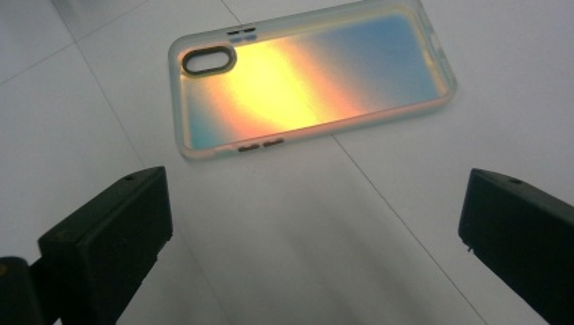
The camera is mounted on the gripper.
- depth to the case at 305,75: 16.8 centimetres
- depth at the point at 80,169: 16.2 centimetres
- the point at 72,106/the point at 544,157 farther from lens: the point at 72,106
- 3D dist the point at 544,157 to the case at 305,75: 12.8 centimetres
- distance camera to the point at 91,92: 17.6 centimetres
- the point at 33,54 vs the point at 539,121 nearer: the point at 539,121
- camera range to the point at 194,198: 15.2 centimetres
